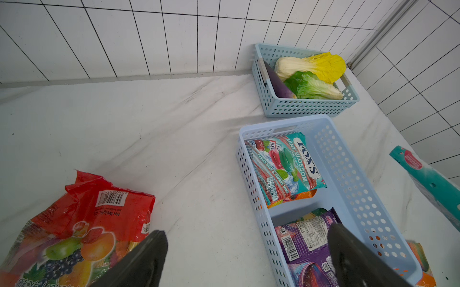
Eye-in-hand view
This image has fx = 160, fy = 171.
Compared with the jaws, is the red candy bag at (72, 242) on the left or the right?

Hmm, left.

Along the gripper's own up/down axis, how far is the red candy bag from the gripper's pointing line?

Estimate: 11.1 cm down.

